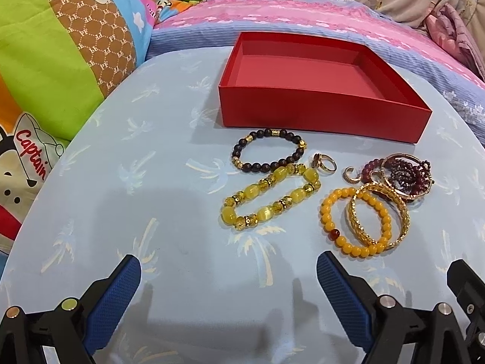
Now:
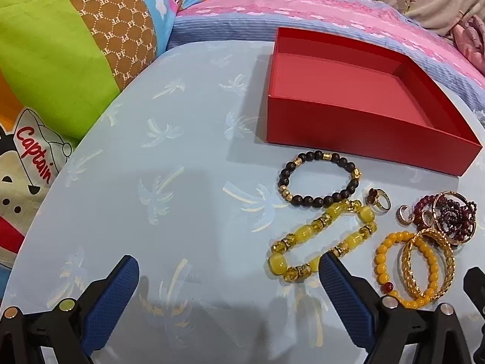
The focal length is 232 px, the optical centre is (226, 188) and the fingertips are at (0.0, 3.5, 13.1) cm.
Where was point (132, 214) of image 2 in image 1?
[113, 190]
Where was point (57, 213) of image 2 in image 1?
[51, 198]
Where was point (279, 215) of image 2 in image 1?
[231, 179]
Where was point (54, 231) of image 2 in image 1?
[49, 212]
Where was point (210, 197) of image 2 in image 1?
[175, 171]
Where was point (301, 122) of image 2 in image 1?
[249, 106]
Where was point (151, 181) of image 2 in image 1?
[129, 164]
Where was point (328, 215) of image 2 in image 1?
[273, 177]
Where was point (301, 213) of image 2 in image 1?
[250, 177]
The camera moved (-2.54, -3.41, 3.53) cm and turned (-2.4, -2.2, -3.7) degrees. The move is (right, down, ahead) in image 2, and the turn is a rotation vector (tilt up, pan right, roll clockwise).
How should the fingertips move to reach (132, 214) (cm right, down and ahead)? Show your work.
Same point in image 1: (113, 190)
Lens distortion: significant, but it mostly cancels in the depth
Without the rotation = (113, 190) rotated by (2.4, 2.2, 3.7) degrees = (124, 173)
Shift in y = 173 - 214 = -41 px
Pixels from centre = 173 - 188 = -15 px
Depth = (focal length * move down - pixels from centre * move ahead) / shift = (232 * (-3.41) - (-15) * 3.53) / (-41) = (-791.12 - (-52.95)) / (-41) = -738.17 / (-41) = 18.0 cm
Right of the camera ≈ -7.8 cm
Down from the camera ≈ 2.1 cm
Offset = (right, down, depth) - fingertips = (-7.8, 2.1, 18.0) - (0.0, 3.5, 13.1) = (-7.8, -1.4, 4.9) cm
Is that point where the fingertips would close? no
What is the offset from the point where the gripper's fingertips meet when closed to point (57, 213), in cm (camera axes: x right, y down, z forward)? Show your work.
Same point in image 1: (51, 198)
Lens distortion: too large to triangulate
Depth by eye ≈ 17.7 cm
Right of the camera ≈ -16.1 cm
Down from the camera ≈ 2.4 cm
Offset = (right, down, depth) - fingertips = (-16.1, 2.4, 17.7) - (0.0, 3.5, 13.1) = (-16.1, -1.1, 4.6) cm
Is that point where the fingertips would close? no
